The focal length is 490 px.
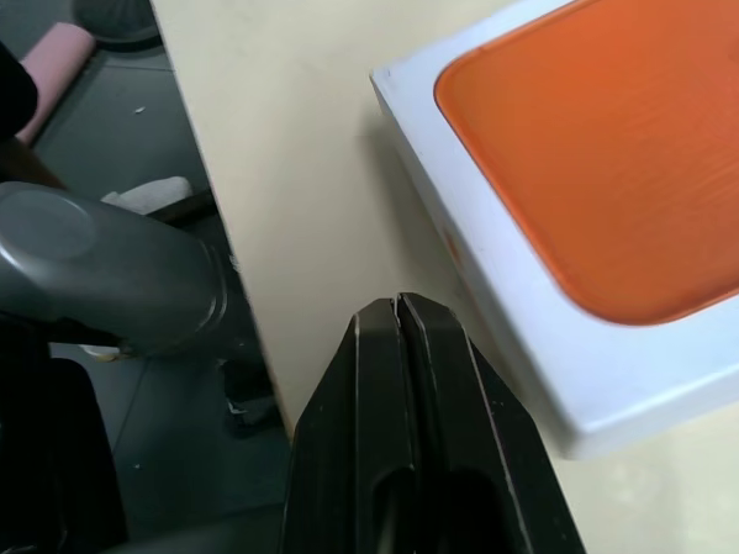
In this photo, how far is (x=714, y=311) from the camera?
77 mm

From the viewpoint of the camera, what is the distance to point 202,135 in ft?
0.54

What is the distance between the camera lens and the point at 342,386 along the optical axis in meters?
0.07

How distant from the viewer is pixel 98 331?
327 millimetres

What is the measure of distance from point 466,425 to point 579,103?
0.08m

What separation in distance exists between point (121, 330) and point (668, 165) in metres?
0.34

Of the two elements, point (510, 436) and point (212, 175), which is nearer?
point (510, 436)

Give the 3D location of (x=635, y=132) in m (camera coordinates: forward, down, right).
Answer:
(0.095, -0.029, 0.053)

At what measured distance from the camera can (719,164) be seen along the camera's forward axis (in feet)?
0.29

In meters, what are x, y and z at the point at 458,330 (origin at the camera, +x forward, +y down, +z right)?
(0.072, 0.008, 0.013)

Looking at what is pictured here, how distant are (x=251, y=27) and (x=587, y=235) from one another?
0.525ft

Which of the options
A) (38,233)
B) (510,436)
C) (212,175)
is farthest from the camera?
(38,233)

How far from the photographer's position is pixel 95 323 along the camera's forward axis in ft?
1.04

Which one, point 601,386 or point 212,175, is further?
point 212,175

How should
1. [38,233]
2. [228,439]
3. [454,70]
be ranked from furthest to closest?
1. [228,439]
2. [38,233]
3. [454,70]

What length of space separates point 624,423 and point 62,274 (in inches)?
12.12

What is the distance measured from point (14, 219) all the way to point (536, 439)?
313 millimetres

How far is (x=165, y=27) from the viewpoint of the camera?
0.644 ft

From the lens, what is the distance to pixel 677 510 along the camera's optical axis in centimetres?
9.0

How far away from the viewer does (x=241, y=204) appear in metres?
0.15

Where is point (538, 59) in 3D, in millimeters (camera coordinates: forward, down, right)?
(108, -49, 38)

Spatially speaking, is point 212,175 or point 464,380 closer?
point 464,380

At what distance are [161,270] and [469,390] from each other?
323 millimetres
